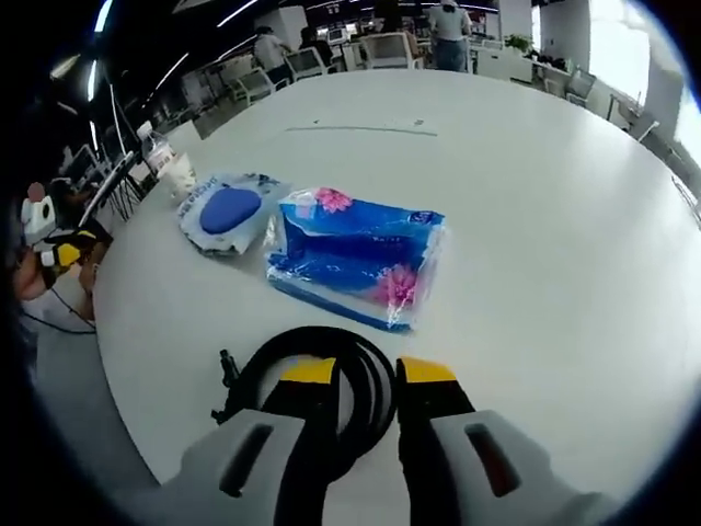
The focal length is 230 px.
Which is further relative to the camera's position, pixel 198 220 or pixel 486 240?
pixel 198 220

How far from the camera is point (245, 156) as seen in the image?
0.364 meters

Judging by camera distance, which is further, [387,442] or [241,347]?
[241,347]

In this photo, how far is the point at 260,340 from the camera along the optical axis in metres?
0.158

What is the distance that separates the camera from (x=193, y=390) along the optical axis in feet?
0.445

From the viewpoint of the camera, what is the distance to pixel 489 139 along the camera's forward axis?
267 millimetres

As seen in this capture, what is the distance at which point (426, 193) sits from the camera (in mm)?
218

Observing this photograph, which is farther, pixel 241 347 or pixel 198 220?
pixel 198 220

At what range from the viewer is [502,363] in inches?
4.69

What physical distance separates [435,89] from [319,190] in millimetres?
464

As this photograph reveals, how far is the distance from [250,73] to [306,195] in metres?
3.315

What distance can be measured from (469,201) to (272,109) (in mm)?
636

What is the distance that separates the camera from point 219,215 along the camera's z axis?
0.802 ft

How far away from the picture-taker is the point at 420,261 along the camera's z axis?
152 mm

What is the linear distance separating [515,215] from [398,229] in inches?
5.05

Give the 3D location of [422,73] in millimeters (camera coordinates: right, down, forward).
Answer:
(201, -599, 567)

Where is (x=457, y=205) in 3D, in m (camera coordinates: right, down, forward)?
(0.091, -0.048, 0.202)

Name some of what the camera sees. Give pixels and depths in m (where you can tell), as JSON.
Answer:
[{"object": "blue tissue pack", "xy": [356, 255], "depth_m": 0.167}, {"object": "coiled black cable", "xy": [359, 370]}]
